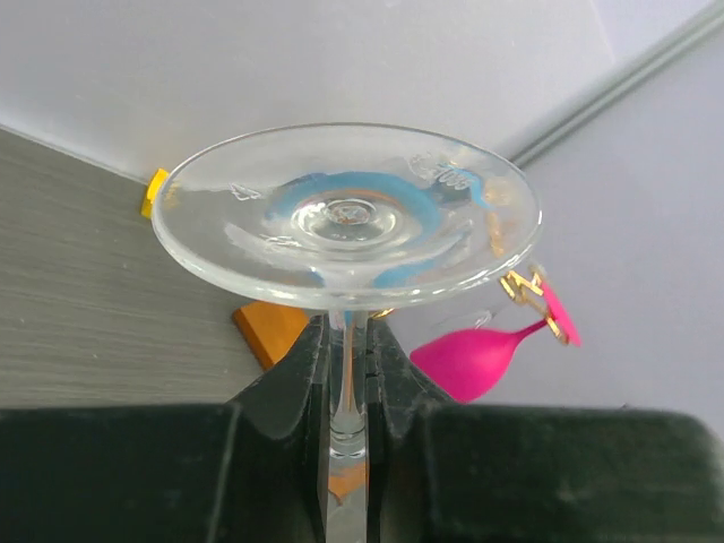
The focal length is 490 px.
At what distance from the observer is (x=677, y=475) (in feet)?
0.104

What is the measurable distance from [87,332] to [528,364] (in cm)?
65.7

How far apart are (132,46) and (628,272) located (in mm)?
747

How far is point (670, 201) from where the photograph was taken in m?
0.751

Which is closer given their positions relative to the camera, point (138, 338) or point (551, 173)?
point (138, 338)

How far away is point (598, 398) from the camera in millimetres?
748

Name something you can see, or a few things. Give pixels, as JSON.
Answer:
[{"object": "stem", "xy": [347, 379]}]

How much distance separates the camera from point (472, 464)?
32mm

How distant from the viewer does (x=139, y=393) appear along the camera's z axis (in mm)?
478

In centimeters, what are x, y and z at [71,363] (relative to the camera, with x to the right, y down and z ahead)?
(-26.7, 8.5, 44.2)

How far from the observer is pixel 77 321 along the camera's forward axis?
0.469 m

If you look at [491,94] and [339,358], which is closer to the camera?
[339,358]

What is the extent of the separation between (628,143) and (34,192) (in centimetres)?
85.2

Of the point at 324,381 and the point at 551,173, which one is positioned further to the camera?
the point at 551,173

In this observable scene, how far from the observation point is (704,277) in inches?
27.67

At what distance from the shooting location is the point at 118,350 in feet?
1.593

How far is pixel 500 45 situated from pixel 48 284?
64.2 centimetres

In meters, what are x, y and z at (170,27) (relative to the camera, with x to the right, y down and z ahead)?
(-0.207, -0.263, 0.520)
